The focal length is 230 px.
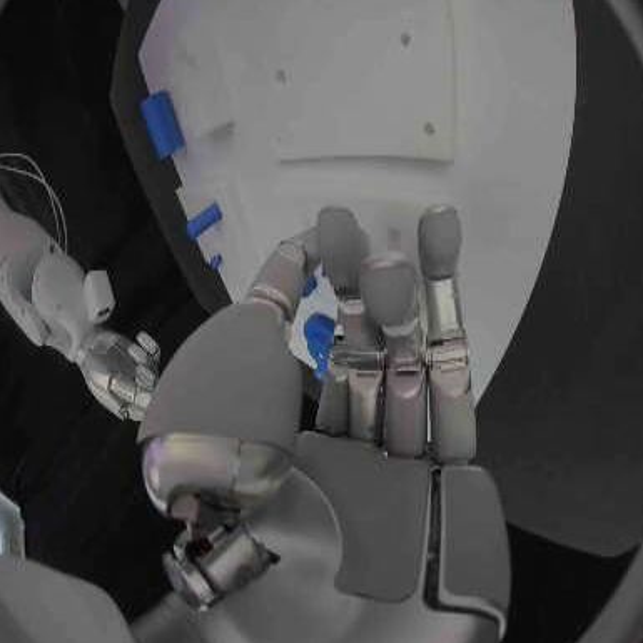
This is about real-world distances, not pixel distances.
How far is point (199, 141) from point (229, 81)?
0.270 ft

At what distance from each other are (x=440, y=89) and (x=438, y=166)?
28mm

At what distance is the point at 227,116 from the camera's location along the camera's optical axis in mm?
130

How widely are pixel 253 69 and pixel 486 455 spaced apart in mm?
333

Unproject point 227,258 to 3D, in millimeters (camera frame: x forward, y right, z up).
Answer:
(252, -111, 60)

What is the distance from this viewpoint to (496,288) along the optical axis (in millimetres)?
99

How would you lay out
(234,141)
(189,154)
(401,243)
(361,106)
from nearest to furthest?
(361,106) < (401,243) < (234,141) < (189,154)

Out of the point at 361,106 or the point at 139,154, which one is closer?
the point at 361,106

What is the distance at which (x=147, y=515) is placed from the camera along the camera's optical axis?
21.51 inches

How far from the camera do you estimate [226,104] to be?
4.92 inches

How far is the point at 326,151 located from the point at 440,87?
6.3cm

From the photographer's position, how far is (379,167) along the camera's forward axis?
0.10 metres

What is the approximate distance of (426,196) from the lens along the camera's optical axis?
9.4cm

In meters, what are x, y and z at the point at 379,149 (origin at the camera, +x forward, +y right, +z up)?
(0.091, 0.028, 0.063)

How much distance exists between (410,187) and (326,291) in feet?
0.34

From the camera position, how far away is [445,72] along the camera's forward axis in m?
0.06

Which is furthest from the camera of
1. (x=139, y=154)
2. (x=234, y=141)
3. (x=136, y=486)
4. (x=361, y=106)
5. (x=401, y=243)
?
(x=136, y=486)

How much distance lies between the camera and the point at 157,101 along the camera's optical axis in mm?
144

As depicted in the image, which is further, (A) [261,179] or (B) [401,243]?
(A) [261,179]

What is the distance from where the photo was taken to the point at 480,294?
107mm

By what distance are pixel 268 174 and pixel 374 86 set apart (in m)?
0.10

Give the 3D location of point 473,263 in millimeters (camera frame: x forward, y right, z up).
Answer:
(100, 78, 23)

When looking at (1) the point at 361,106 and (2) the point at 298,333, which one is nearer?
(1) the point at 361,106
